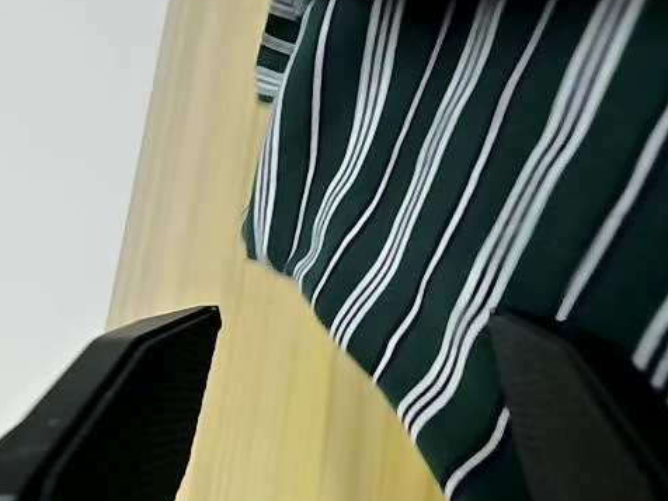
the surface at 275,268 depth (from camera) (cm) = 20
closer one (the surface at 470,497, the surface at 272,338) = surface at 470,497
sensor-to-surface at 489,180 distance (cm) = 11
the surface at 21,171 distance to camera (cm) = 58
measured depth of the surface at 453,257 (cm) = 11
the surface at 524,100 range from camera (cm) = 10
